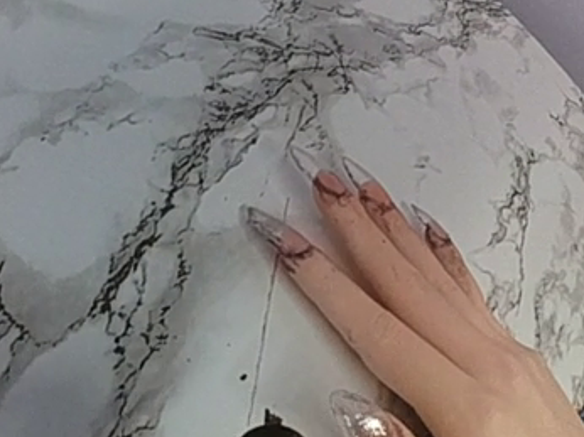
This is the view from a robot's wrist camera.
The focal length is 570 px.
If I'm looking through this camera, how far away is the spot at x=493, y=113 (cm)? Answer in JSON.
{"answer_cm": 31.9}

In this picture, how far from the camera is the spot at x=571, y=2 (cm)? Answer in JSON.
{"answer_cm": 43.5}

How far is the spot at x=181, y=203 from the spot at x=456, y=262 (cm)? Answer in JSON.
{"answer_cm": 10.9}

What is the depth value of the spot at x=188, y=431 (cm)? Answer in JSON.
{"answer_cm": 14.7}

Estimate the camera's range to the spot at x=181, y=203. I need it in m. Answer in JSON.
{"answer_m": 0.180}

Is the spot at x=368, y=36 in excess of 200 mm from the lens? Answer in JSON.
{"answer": true}

